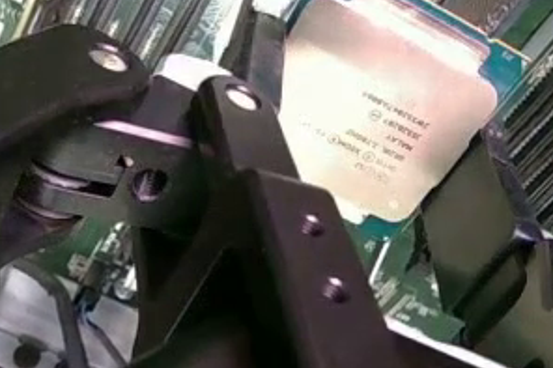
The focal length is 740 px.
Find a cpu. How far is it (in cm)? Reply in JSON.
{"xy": [391, 107], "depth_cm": 14.9}
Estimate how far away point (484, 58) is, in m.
0.146
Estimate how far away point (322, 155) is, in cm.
15.3
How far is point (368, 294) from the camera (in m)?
0.079
